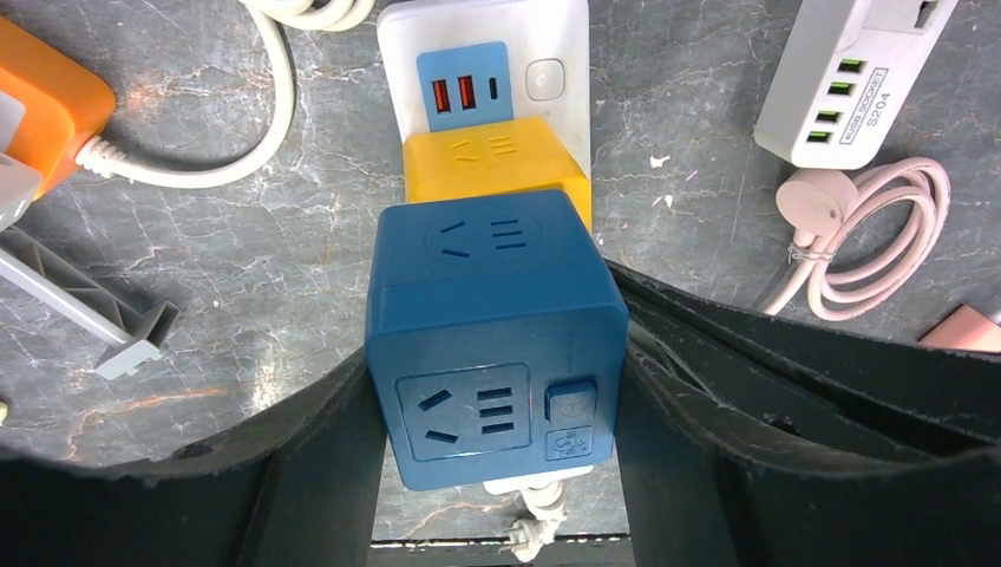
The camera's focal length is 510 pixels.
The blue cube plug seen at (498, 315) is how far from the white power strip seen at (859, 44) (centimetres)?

21 cm

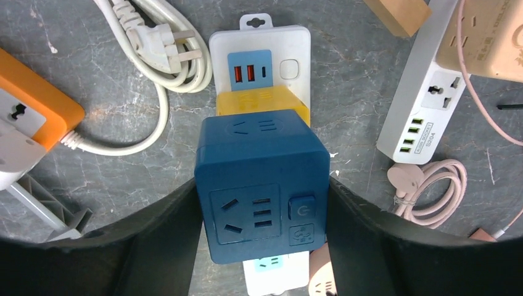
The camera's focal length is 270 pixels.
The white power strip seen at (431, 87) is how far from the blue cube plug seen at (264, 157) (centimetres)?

21 cm

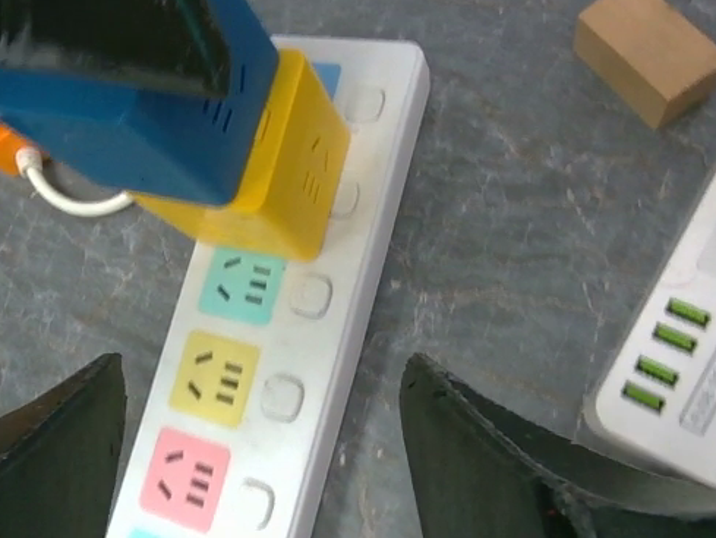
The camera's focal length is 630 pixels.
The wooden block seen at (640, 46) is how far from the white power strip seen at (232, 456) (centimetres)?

22 cm

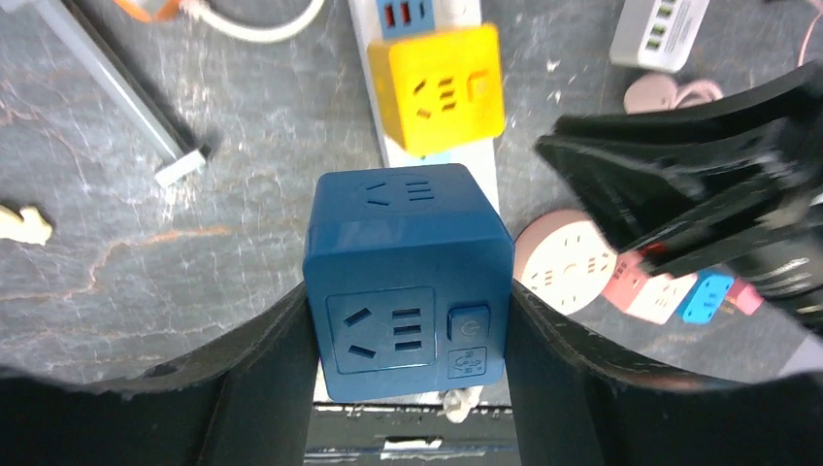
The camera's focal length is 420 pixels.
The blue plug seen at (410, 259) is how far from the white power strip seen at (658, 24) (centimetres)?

31 cm

